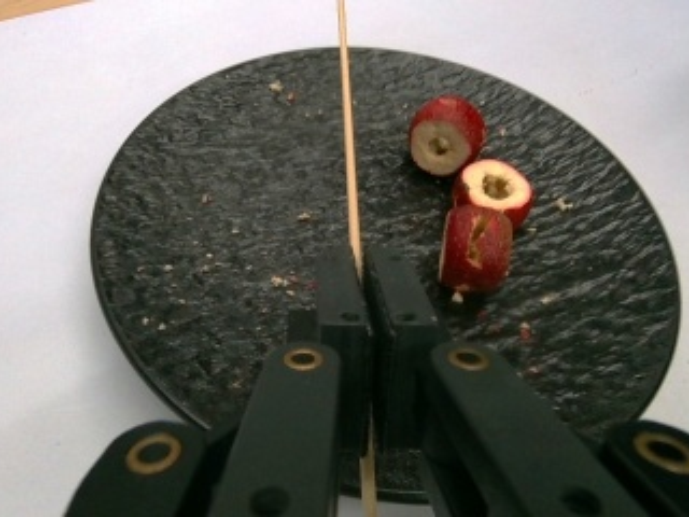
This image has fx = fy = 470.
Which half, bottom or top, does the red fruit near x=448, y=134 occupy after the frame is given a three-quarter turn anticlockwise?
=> bottom
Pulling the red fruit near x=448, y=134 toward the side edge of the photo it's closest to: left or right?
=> right
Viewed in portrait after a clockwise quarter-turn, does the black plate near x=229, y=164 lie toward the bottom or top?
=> top
